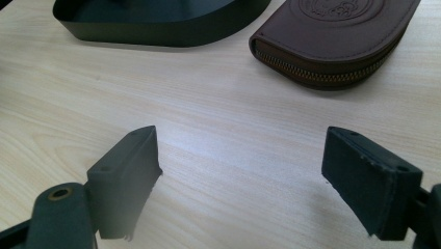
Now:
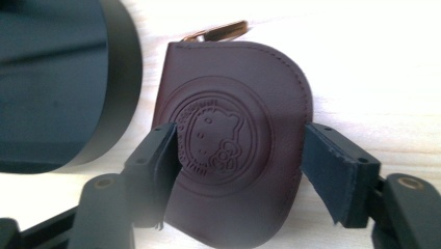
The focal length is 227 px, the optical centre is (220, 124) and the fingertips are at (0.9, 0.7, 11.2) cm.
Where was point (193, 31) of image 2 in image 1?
out of view
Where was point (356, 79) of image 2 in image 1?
out of view
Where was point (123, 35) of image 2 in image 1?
out of view
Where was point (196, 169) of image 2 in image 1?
[316, 13]
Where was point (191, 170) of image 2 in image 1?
[312, 15]
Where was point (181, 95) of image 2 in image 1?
out of view
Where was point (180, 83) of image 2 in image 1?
out of view
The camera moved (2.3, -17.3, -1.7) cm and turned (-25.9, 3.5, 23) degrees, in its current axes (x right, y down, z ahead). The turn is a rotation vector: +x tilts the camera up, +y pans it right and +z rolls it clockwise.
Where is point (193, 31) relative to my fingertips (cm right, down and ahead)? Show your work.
Same point in image 1: out of view, so can't triangulate
Depth by eye ≈ 14.7 cm
Right of the camera = (x − centre x) × depth / focal length = (193 − 220) × 14.7 / 227 = -1.7 cm
Down from the camera = (y − centre y) × depth / focal length = (31 − 124) × 14.7 / 227 = -6.0 cm
From the fingertips = (right, down, depth) − fingertips = (-1.7, -6.0, 14.7) − (0.9, 0.7, 11.2) = (-2.6, -6.7, 3.5) cm
Between the fingers? no
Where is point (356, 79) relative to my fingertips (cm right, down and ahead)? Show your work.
Same point in image 1: out of view, so can't triangulate
Depth by eye ≈ 12.0 cm
Right of the camera = (x − centre x) × depth / focal length = (356 − 220) × 12.0 / 227 = 7.2 cm
Down from the camera = (y − centre y) × depth / focal length = (79 − 124) × 12.0 / 227 = -2.4 cm
From the fingertips = (right, down, depth) − fingertips = (7.2, -2.4, 12.0) − (0.9, 0.7, 11.2) = (6.3, -3.1, 0.8) cm
Between the fingers? no
